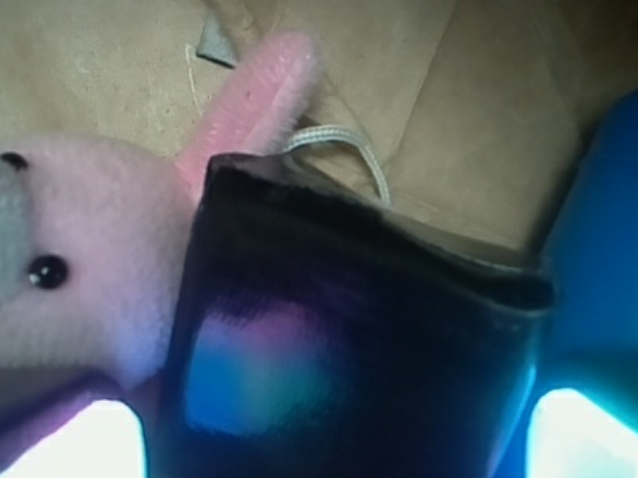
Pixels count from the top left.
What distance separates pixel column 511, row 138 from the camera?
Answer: roughly 92 mm
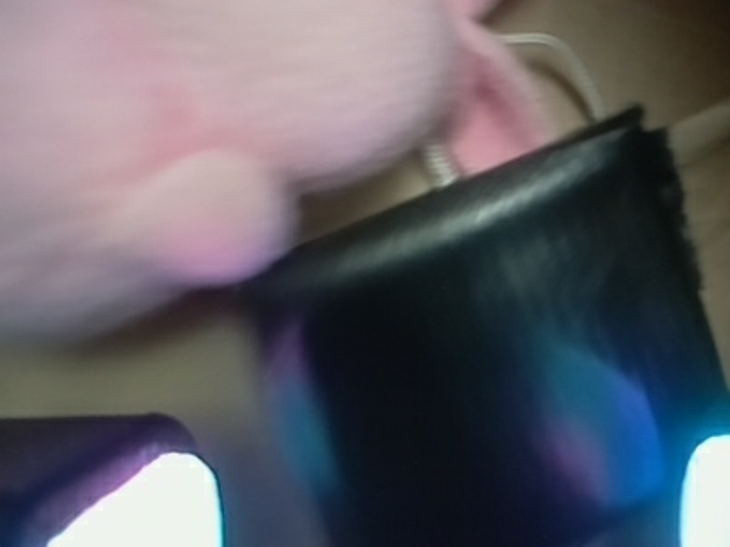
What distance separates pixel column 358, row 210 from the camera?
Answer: roughly 82 mm
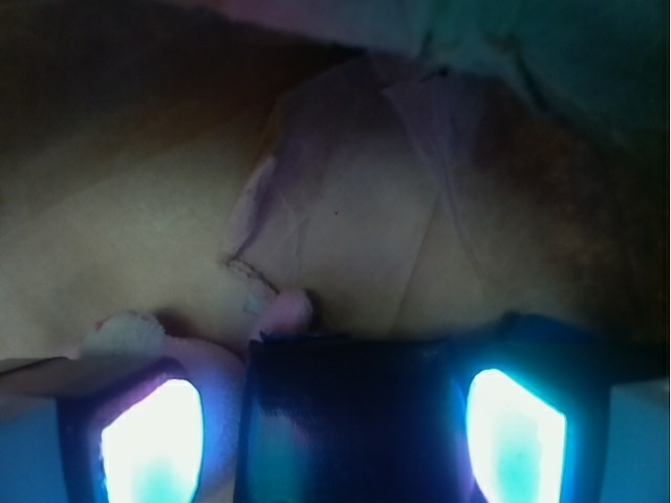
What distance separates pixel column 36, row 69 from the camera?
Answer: roughly 69 mm
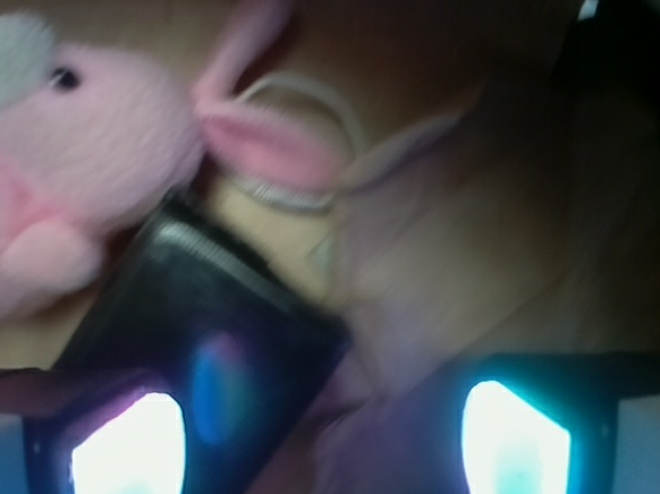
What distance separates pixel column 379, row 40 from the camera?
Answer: roughly 83 mm
